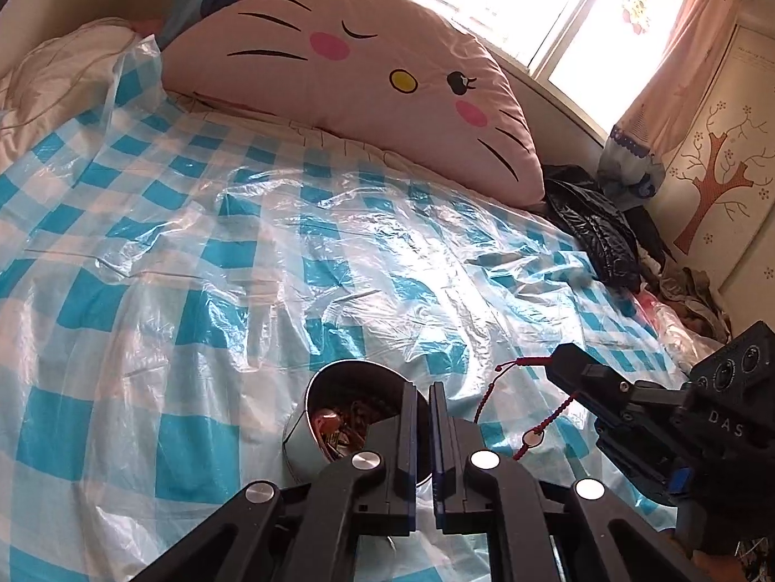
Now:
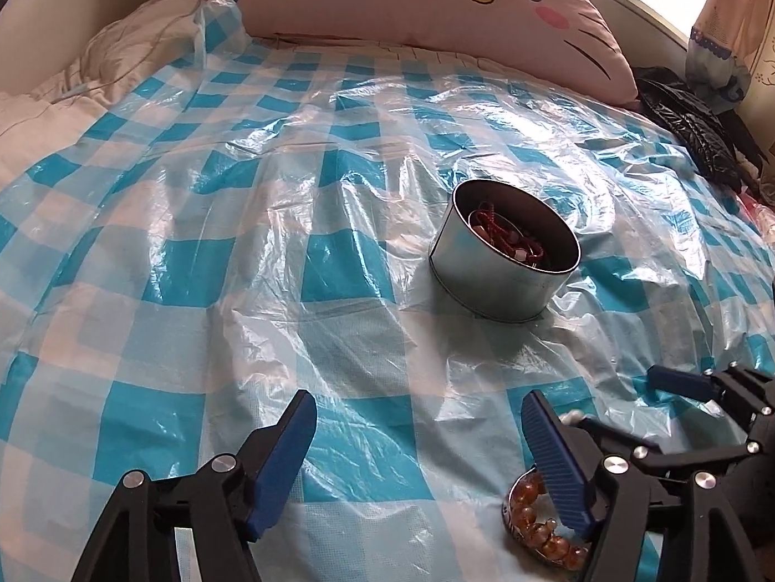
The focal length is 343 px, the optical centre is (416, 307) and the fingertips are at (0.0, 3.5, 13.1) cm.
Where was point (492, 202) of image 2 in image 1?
[353, 382]
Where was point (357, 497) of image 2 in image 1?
out of view
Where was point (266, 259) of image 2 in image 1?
[121, 446]
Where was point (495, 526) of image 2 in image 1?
out of view
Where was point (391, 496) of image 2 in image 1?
out of view
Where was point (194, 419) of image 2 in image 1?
out of view
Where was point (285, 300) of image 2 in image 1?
[141, 495]
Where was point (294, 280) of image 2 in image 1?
[148, 472]
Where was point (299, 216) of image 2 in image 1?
[153, 387]
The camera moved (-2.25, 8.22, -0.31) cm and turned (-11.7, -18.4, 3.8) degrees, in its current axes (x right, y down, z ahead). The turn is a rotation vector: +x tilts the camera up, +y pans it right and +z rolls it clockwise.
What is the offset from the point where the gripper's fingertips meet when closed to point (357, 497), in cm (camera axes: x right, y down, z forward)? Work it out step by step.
Same point in image 1: out of view, so can't triangulate
Estimated depth ~ 11.2 cm
Right of the camera ~ -2.2 cm
Down from the camera ~ 7.1 cm
Offset = (right, down, depth) - fingertips = (-2.2, 7.1, 11.2) - (0.0, 3.5, 13.1) = (-2.2, 3.6, -1.9) cm
Would closing now pinch that exact spot? no
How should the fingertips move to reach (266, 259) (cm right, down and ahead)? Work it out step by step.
Same point in image 1: (121, 446)
Lens distortion: too large to triangulate
Estimated depth ~ 18.9 cm
Right of the camera ~ -8.9 cm
Down from the camera ~ -2.8 cm
Offset = (right, down, depth) - fingertips = (-8.9, -2.8, 18.9) - (0.0, 3.5, 13.1) = (-8.9, -6.3, 5.8) cm
Would closing now pinch that exact spot? no
